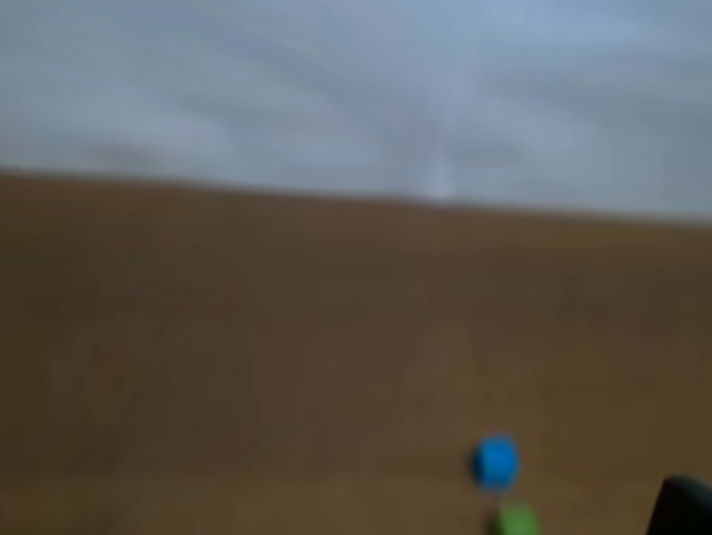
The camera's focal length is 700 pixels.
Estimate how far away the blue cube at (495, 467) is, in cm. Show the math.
Physical size: about 4.7 cm
Opposite edges: (495, 436), (495, 492)
Apparent size = 492 - 436 = 56 px
Depth = focal length * physical size / apparent size = 700 * 4.7 / 56 = 58.8 cm
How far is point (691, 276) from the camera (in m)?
0.84
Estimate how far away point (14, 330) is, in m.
0.63
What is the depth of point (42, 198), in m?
0.77
